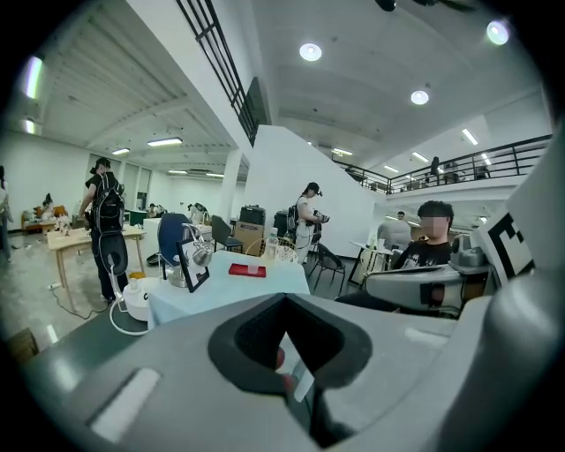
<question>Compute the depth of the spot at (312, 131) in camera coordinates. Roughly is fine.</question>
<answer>580cm</answer>
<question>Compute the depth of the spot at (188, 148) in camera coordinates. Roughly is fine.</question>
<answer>309cm</answer>
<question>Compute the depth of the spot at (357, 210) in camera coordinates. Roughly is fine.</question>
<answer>365cm</answer>
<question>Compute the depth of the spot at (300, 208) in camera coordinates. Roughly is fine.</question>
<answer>192cm</answer>
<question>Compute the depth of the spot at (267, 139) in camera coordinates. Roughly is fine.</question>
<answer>345cm</answer>
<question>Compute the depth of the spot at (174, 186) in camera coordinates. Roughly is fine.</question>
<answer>456cm</answer>
